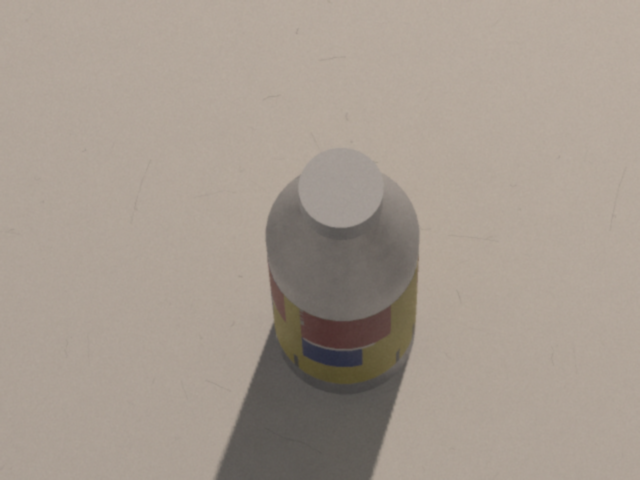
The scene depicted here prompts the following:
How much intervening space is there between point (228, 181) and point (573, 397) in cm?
16.7

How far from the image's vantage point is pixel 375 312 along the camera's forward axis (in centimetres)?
105.1

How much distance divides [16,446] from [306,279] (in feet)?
0.562

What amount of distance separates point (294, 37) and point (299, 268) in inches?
7.48

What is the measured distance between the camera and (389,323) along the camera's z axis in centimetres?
107.4

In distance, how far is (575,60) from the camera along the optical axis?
46.81 inches

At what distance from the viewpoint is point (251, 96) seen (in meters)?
1.186

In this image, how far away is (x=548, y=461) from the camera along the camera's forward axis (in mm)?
1132

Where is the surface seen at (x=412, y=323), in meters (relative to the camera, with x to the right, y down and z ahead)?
(0.036, 0.033, 1.115)

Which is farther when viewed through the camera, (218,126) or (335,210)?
(218,126)

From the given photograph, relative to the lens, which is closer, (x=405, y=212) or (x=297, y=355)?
(x=405, y=212)

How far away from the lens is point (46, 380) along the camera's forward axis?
1.146 meters

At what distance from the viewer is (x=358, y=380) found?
1125 mm

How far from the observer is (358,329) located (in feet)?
3.488

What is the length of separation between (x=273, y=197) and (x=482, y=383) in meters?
0.116

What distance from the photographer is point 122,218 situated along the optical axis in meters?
1.169

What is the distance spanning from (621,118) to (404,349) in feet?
0.463

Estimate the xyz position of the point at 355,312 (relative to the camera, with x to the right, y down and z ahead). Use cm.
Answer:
(1.3, 2.7, 104.4)

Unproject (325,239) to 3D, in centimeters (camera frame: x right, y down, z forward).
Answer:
(0.2, 0.0, 101.4)

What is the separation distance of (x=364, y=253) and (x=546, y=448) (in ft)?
0.514
